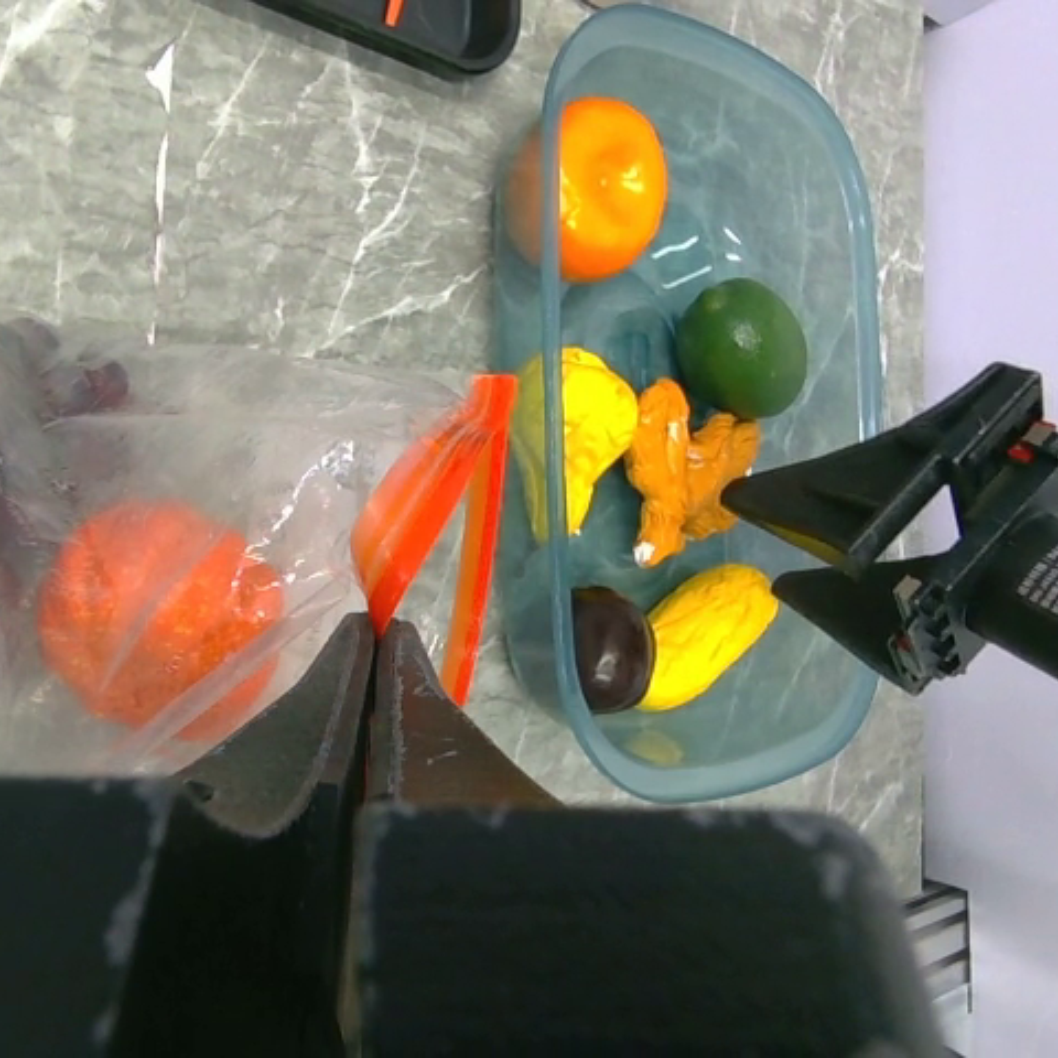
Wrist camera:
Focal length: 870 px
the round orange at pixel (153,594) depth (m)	0.260
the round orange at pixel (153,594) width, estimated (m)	0.070
